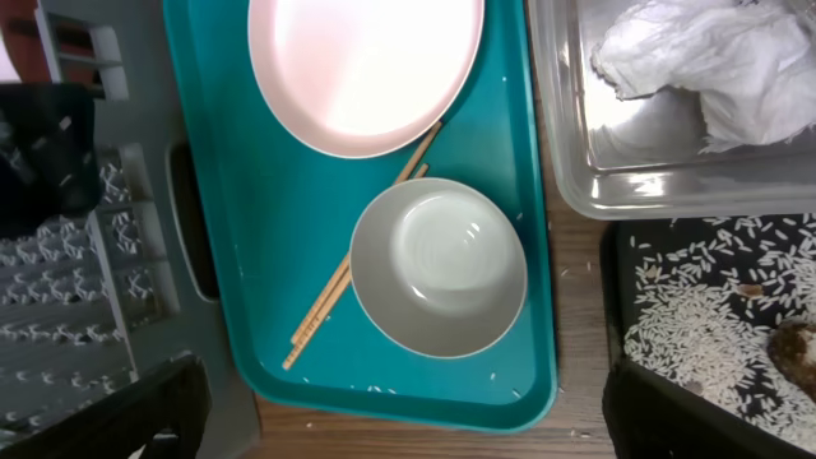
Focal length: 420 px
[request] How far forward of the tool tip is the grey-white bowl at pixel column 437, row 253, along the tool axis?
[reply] About 20 centimetres.
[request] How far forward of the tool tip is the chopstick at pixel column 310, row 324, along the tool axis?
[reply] About 23 centimetres.
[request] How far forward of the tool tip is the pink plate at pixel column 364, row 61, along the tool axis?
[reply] About 26 centimetres.
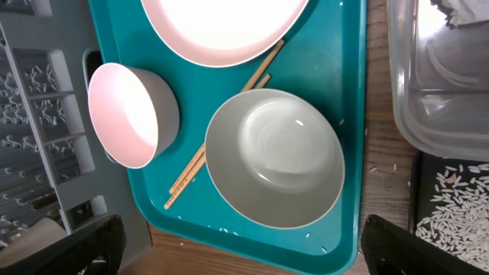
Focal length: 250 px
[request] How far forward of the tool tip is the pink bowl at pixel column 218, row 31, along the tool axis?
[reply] About 19 centimetres.
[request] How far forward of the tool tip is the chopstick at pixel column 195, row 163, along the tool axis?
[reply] About 19 centimetres.
